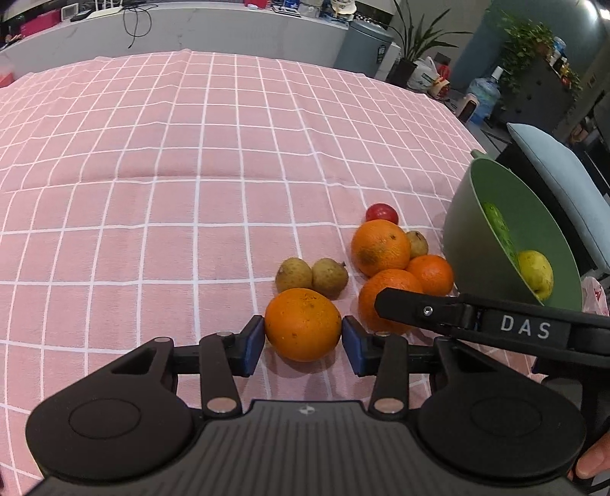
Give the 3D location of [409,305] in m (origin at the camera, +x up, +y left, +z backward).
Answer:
(-0.025, -0.052, -0.134)

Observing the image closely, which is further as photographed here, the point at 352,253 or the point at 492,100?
the point at 492,100

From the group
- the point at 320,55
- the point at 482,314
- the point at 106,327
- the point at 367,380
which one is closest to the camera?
the point at 482,314

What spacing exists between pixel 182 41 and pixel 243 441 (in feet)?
5.581

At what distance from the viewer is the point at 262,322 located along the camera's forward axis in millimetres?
139

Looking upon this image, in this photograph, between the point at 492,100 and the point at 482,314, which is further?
the point at 492,100

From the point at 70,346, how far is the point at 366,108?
47.4 centimetres

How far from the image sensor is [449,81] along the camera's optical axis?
6.154 ft

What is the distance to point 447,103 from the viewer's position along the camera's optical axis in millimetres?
1862

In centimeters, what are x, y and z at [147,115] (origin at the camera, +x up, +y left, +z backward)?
(16.3, 18.3, -26.2)

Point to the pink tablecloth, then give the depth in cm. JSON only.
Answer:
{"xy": [191, 172], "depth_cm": 23.4}

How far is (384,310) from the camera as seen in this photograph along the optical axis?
0.147m

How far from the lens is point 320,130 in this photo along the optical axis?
0.325 meters

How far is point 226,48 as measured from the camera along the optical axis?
1211mm

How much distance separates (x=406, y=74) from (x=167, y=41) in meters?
1.545

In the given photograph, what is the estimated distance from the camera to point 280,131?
0.303 m

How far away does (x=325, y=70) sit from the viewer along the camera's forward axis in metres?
0.453

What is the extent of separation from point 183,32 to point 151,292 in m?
1.578
